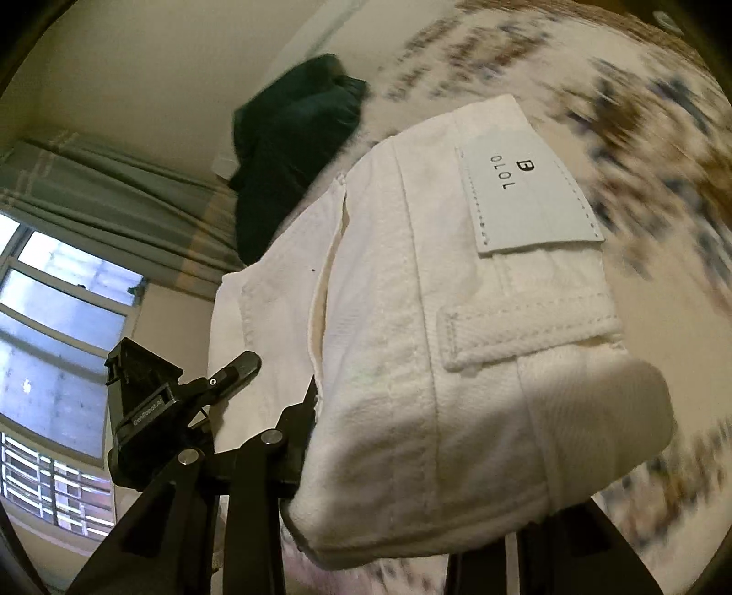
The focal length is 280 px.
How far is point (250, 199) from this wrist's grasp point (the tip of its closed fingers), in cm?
114.4

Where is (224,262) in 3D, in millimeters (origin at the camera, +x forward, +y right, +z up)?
(1338, -747, 227)

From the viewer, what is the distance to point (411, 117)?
576 millimetres

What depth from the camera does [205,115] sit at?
1.125 m

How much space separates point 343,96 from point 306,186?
410 mm

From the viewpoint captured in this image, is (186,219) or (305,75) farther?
(186,219)

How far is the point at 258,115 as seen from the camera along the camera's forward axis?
1.019 metres

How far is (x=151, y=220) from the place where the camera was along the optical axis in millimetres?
1109

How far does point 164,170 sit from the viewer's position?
4.104 feet

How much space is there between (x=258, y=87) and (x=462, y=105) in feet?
4.102

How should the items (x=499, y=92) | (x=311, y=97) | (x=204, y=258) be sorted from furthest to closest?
(x=204, y=258) → (x=311, y=97) → (x=499, y=92)

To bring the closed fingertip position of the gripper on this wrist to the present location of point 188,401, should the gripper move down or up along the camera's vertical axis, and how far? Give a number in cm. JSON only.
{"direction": "down", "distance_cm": 2.9}

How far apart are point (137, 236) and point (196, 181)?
616mm

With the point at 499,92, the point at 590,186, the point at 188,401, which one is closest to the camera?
the point at 188,401

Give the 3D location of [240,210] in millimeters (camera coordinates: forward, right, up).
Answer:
(1095, -548, 417)

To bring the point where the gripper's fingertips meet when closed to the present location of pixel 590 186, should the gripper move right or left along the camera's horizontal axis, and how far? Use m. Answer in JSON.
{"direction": "right", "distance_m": 0.270}

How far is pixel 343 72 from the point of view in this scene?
1.020 meters

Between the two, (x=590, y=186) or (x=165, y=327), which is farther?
(x=165, y=327)

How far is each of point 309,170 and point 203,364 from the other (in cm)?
95.3

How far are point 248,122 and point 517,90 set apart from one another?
122.6 centimetres

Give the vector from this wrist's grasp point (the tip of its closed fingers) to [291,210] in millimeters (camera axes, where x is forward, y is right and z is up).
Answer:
(856, -278, 390)

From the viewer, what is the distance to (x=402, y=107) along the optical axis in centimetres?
63.7

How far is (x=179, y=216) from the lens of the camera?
4.109 ft

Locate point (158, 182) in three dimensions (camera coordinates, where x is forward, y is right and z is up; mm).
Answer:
(1195, -1229, 727)

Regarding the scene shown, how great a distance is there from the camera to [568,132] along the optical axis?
10.17 inches

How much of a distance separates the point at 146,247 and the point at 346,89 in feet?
3.861
